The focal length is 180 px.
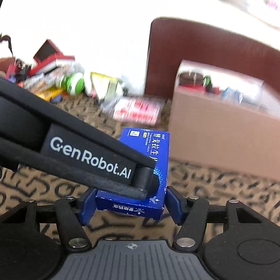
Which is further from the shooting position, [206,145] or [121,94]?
[121,94]

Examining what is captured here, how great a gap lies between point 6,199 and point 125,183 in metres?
0.21

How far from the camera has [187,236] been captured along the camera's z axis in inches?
2.43

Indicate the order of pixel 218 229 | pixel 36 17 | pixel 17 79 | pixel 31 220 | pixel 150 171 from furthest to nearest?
1. pixel 36 17
2. pixel 17 79
3. pixel 218 229
4. pixel 150 171
5. pixel 31 220

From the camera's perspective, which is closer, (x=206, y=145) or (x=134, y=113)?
(x=206, y=145)

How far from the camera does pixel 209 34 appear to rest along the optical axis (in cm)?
42.5

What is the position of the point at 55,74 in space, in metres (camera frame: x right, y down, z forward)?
(-0.228, -0.182, 0.440)

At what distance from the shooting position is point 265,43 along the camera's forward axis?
1.320 ft

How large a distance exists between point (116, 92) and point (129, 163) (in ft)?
1.25

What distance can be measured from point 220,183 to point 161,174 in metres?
0.17

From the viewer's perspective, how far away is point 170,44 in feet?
1.53

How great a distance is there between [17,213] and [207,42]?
546mm

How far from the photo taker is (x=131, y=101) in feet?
1.33

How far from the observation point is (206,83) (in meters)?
0.37

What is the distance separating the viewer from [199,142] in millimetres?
270

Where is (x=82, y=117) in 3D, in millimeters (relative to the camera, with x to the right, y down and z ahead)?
(-128, -51, 391)

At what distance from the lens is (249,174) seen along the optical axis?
0.28m
